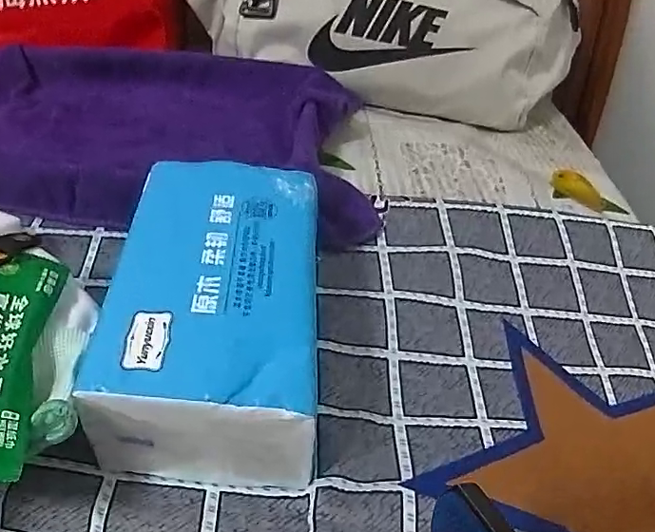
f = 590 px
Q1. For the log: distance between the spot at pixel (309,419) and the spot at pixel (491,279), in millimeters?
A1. 186

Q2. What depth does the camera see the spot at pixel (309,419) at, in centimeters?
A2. 19.9

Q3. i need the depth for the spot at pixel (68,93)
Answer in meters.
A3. 0.470

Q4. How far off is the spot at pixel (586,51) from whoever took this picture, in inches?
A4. 25.9

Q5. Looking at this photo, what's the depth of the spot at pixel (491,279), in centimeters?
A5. 34.5

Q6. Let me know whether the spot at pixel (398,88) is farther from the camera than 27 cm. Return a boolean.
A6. true

